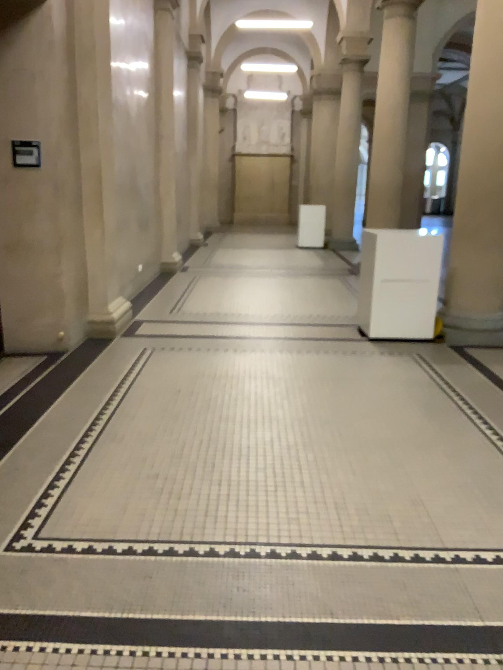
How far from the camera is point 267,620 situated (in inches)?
73.0

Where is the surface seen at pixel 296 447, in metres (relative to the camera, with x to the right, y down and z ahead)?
(0.24, 0.63, 3.09)

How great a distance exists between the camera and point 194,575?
6.75ft

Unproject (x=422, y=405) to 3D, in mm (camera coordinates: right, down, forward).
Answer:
(1114, 479, 3723)

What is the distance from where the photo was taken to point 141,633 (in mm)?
1791

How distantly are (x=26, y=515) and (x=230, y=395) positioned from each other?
1.68 meters

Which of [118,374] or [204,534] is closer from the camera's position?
[204,534]

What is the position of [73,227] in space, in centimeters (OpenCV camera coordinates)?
(-148, -87, 468)

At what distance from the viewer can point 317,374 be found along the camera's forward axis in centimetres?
429

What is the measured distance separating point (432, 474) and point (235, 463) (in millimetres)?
988

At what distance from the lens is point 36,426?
3301mm

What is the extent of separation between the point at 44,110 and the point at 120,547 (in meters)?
3.49

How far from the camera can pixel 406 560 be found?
7.11 feet

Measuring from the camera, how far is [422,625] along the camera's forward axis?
1.85m

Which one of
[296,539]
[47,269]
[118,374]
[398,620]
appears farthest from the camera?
[47,269]

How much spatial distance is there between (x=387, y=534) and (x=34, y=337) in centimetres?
348

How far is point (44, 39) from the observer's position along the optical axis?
166 inches

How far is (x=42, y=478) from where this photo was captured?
2.69 metres

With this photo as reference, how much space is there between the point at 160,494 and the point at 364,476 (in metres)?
1.00

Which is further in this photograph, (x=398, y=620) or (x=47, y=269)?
(x=47, y=269)

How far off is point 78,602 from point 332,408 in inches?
82.4

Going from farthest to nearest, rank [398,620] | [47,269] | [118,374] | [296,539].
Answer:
[47,269], [118,374], [296,539], [398,620]
